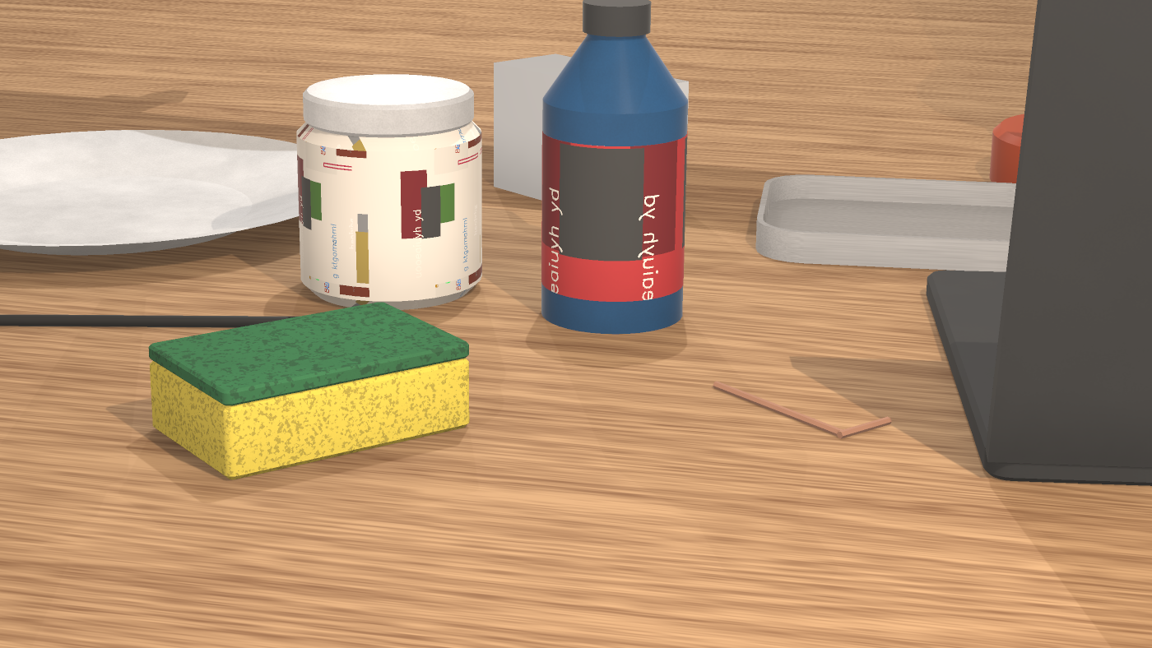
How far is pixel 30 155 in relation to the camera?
118.8 cm

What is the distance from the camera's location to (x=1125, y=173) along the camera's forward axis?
2.257 feet

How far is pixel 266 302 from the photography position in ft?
3.152

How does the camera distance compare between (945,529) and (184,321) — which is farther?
(184,321)

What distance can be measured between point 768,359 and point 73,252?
1.196 ft

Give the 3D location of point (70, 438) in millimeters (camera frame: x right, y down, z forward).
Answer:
(-192, 44, 787)

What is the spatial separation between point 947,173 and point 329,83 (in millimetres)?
424

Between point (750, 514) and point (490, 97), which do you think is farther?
point (490, 97)

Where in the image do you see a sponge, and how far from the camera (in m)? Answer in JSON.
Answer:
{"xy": [308, 388], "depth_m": 0.755}

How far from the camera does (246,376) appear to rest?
75.2cm

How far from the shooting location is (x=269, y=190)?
1.138m

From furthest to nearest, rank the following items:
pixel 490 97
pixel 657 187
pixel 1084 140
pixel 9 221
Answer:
pixel 490 97, pixel 9 221, pixel 657 187, pixel 1084 140

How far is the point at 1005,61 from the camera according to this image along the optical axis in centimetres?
159.3

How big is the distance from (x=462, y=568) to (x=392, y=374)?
122 millimetres

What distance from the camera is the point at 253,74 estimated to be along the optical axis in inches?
59.39

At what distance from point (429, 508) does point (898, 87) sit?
844 millimetres

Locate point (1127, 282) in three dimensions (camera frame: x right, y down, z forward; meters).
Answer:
(0.189, -0.014, 0.709)

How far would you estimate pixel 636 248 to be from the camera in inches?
35.79

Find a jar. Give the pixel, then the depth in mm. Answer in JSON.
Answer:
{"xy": [389, 191], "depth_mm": 928}
